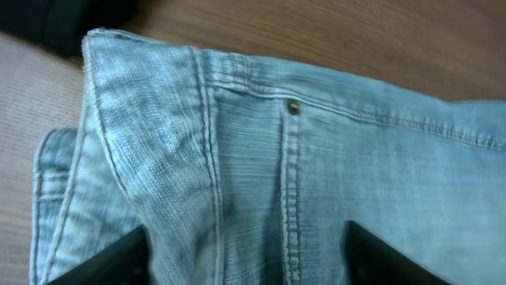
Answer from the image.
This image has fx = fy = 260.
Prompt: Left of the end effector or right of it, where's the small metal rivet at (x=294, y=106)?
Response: right

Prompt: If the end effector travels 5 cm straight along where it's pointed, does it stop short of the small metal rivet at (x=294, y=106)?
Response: yep

